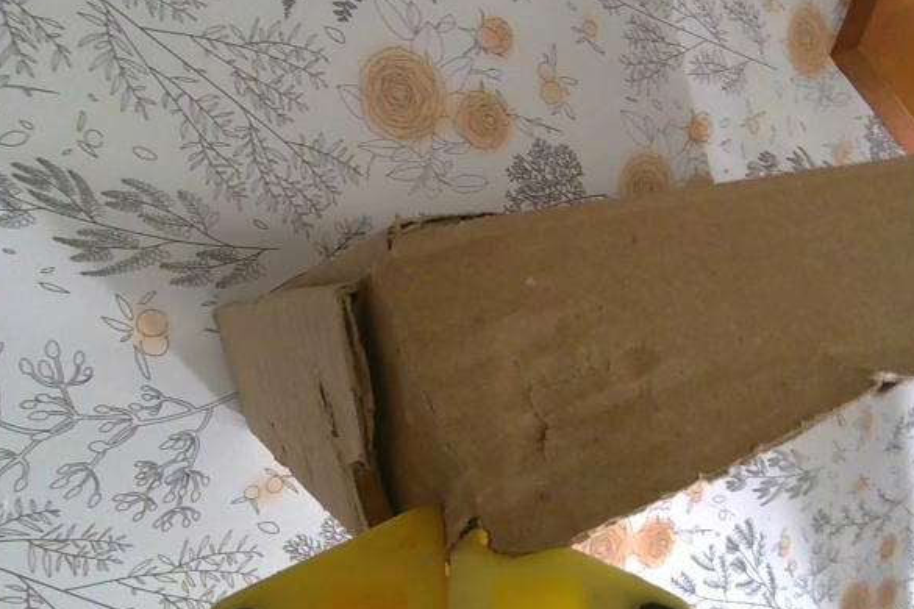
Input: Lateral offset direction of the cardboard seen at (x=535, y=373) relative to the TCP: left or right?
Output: right
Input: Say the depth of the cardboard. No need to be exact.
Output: 0.10m
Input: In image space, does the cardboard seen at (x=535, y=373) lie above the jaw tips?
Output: yes
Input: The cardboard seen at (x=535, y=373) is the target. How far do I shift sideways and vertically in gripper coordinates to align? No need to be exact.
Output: 0.01m right; 0.02m up
